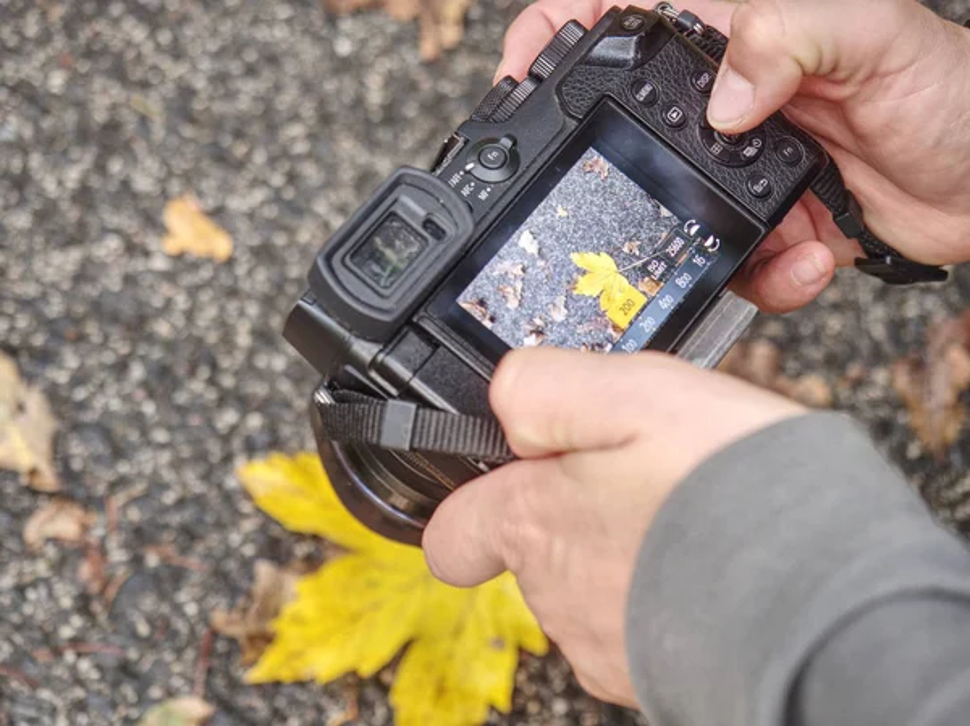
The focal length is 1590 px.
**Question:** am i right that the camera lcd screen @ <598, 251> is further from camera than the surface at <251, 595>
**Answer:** no

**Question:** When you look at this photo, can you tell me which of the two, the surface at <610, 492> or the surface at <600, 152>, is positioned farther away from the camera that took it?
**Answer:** surface at <600, 152>

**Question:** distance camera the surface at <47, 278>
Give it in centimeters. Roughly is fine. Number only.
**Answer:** 47

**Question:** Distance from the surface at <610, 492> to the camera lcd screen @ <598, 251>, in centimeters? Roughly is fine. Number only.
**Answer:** 7

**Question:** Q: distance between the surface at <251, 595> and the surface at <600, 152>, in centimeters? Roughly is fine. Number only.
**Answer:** 17

